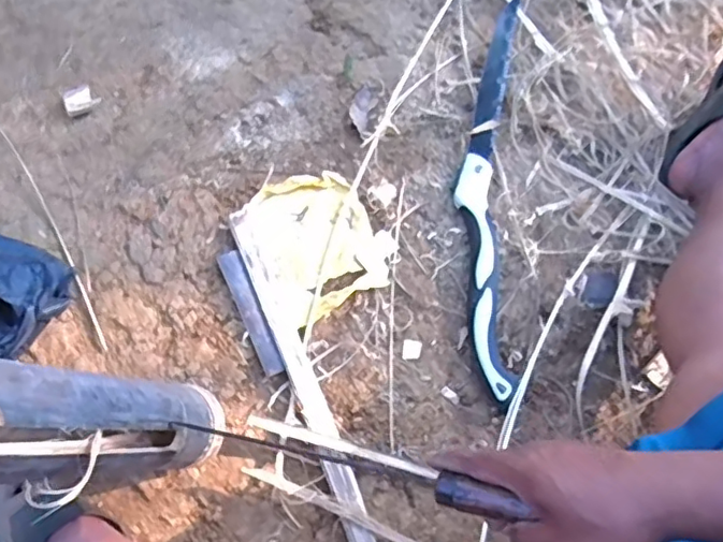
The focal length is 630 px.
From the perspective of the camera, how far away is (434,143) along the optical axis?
900 mm

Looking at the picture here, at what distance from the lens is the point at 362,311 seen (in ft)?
2.579

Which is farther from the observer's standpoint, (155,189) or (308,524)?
(155,189)

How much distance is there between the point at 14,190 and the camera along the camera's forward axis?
81.1 cm

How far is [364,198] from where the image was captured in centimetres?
84.5

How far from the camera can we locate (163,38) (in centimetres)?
91.8

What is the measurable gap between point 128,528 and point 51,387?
0.303 metres

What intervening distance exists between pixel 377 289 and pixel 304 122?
27.8cm

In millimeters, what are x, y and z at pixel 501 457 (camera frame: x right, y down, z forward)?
(93, 126, 425)

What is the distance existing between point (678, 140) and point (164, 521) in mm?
827

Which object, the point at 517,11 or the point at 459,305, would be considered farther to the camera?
the point at 517,11

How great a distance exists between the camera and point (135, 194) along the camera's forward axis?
2.694 feet

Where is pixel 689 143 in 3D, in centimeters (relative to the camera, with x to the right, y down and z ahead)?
(44.8, -17.5, 90.5)

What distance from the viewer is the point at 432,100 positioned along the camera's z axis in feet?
3.039

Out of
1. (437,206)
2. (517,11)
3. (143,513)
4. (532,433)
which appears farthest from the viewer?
(517,11)

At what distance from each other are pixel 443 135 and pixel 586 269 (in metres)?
0.268

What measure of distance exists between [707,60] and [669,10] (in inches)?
4.46

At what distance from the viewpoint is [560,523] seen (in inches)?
15.25

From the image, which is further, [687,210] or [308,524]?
[687,210]

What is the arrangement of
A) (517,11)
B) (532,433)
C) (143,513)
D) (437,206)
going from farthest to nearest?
(517,11), (437,206), (532,433), (143,513)

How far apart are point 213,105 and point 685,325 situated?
654mm

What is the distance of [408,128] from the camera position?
0.903 meters

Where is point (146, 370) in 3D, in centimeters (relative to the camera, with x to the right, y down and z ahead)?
(-25.9, 12.0, 73.3)
